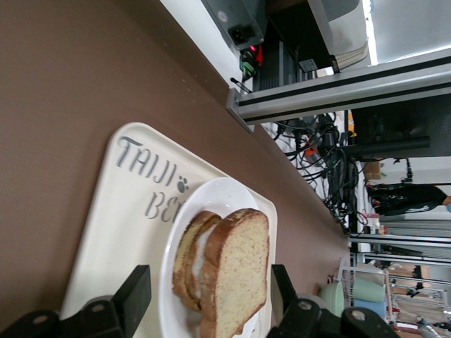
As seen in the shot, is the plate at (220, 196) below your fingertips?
No.
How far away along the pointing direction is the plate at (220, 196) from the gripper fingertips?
7.4 inches in the pointing direction.
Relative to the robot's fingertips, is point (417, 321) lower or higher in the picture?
Point (417, 321) is lower in the picture.
